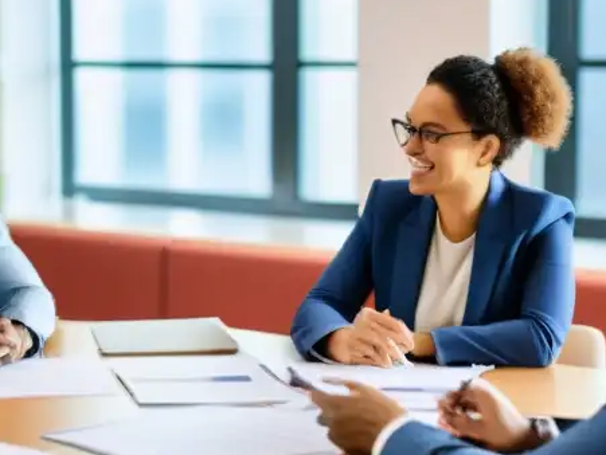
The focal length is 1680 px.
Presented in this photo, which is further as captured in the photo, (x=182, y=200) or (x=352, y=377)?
(x=182, y=200)

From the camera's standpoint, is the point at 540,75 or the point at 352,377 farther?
the point at 540,75

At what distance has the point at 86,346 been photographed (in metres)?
3.20

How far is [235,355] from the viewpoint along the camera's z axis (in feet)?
10.2

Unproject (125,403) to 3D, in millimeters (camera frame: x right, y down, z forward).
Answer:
(-280, 279, 2648)

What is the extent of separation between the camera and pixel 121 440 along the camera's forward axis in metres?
2.36

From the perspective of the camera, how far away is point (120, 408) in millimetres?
2604

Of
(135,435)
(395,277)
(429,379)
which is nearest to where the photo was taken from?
(135,435)

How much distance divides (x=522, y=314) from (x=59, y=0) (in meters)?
4.26

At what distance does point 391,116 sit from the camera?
5.37 metres

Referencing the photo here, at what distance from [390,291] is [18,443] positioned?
1.26m

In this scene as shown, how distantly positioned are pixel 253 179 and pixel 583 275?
87.5 inches

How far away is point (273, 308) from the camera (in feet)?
17.0

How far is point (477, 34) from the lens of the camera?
17.1 ft

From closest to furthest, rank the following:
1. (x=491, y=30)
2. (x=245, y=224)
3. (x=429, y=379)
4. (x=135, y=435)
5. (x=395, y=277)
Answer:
(x=135, y=435) → (x=429, y=379) → (x=395, y=277) → (x=491, y=30) → (x=245, y=224)

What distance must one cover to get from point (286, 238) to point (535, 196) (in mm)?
2536

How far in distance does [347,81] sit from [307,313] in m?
3.23

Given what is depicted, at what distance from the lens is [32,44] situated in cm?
698

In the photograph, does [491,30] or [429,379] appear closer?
[429,379]

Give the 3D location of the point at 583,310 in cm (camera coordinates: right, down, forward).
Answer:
(76, 23, 463)

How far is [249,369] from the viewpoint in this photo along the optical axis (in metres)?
2.96

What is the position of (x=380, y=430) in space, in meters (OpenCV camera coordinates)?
(0.10, 0.26, 2.21)

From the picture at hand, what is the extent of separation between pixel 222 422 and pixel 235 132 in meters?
4.24
